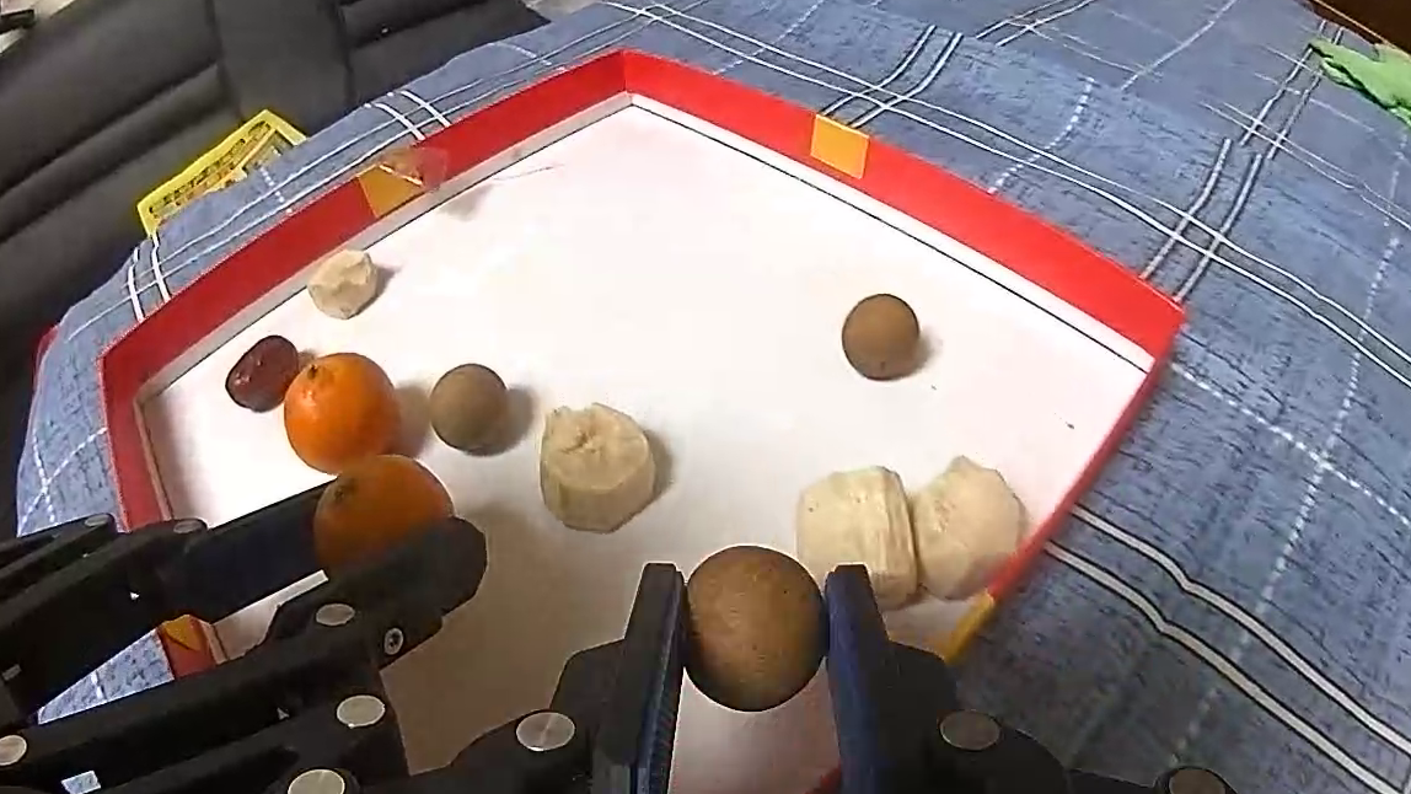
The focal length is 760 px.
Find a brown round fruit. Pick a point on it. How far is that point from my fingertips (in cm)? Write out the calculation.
Where the fingertips would meet: pixel (754, 618), depth ≈ 12.9 cm
Brown round fruit: pixel (756, 604), depth ≈ 10.6 cm
Ahead = object depth − fingertip depth = 10.6 − 12.9 = -2.3 cm
Right of the fingertips ≈ 0.0 cm
Down from the fingertips ≈ -0.9 cm
Straight-line distance = √(ahead² + right² + down²) = √((-2.3)² + 0.0² + (-0.9)²) = 2.5 cm
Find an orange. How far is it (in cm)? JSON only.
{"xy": [374, 503], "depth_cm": 13.9}
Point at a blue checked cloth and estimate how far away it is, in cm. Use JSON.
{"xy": [1267, 604], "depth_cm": 15.6}
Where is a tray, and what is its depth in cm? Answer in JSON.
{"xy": [653, 237], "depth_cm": 25.2}
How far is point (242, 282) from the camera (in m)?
0.23
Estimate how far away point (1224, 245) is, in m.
0.24
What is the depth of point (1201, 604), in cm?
16.0
